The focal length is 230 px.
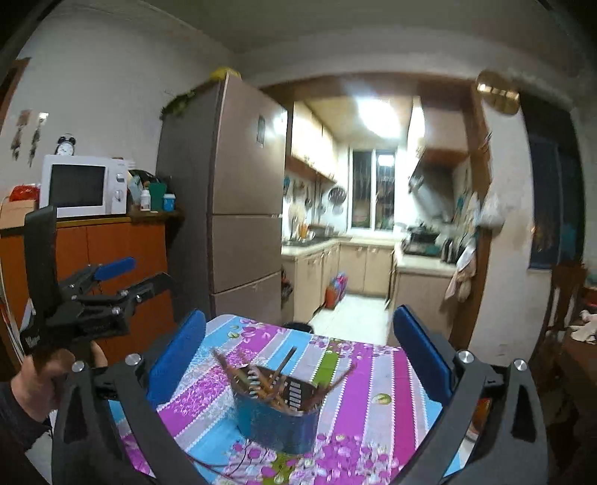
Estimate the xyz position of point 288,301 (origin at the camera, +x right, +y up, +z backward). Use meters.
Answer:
(-0.097, -0.464, -1.900)

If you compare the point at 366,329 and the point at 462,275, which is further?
the point at 366,329

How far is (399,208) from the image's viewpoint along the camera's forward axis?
328.6cm

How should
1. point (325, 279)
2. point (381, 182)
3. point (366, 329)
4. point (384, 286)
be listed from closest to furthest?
point (366, 329) < point (325, 279) < point (384, 286) < point (381, 182)

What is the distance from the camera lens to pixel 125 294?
0.456 ft

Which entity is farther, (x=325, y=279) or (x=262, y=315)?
(x=325, y=279)

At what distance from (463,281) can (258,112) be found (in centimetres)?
157.3

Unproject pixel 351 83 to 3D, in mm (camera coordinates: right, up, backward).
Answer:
(365, 1148, -1281)

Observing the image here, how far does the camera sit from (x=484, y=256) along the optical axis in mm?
1047

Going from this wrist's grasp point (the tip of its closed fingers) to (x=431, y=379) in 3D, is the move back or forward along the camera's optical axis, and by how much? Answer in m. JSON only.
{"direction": "back", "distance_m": 0.062}

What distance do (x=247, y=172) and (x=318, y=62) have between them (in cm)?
110.0

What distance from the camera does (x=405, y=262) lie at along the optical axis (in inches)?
64.56

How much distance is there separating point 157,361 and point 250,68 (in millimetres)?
2185

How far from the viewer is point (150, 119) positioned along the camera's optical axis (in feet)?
3.395

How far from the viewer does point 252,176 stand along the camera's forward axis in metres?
1.106

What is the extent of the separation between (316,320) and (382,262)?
4.039 feet

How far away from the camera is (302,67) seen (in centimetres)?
134.2

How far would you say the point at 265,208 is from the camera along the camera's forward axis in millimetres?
1237

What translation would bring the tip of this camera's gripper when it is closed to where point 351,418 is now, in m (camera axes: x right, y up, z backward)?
(0.103, -0.308, -0.226)

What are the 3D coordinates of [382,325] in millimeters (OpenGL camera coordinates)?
(893, -856, -2263)

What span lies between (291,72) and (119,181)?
143.0 centimetres

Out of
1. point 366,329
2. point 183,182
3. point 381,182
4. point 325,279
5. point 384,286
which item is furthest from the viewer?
point 381,182

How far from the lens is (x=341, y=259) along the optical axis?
10.424 ft

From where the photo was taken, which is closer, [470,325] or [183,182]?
[183,182]

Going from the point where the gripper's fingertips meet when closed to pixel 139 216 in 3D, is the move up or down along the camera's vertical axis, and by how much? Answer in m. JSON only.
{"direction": "up", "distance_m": 0.163}

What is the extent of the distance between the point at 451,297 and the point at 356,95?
5.491 ft

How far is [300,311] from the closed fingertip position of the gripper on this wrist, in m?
2.004
